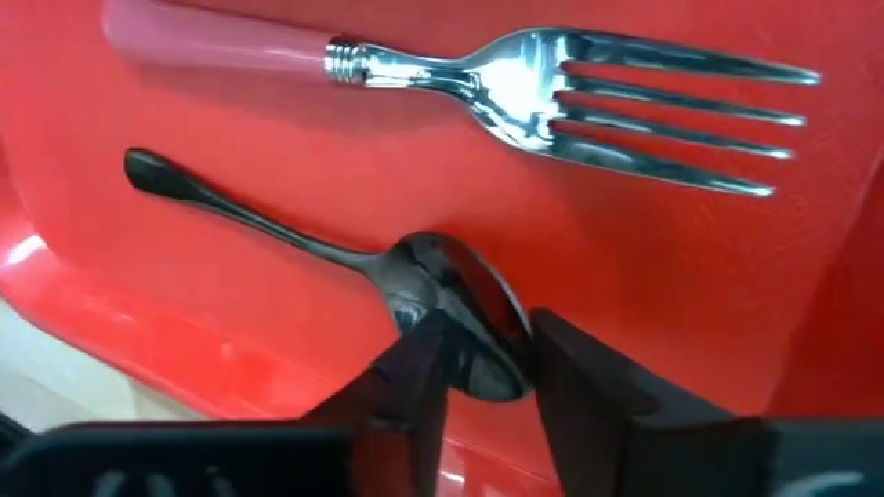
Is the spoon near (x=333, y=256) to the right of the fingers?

No

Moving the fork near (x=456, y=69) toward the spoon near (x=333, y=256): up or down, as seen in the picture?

Down

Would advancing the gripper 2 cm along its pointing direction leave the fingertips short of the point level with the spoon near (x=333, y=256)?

Yes

